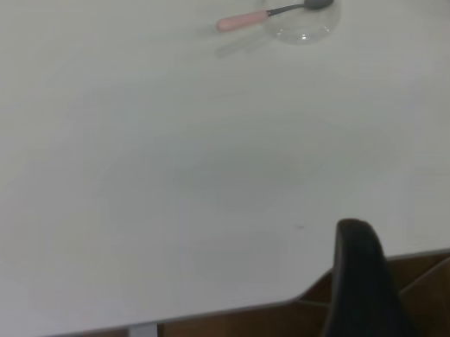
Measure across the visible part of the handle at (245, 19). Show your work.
Real span ≈ 5.7 cm
Opposite edges: (216, 27), (268, 14)
Apparent span = √((268 − 216)² + (27 − 14)²) = 54 px
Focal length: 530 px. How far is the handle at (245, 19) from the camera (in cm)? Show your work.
Depth = focal length × real span / apparent span = 530 × 5.7 / 54 = 55.9 cm
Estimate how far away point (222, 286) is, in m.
0.451
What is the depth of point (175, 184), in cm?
49.1
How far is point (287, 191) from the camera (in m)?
0.485
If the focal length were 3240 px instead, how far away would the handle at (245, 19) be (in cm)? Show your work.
Depth = focal length × real span / apparent span = 3240 × 5.7 / 54 = 342.0 cm
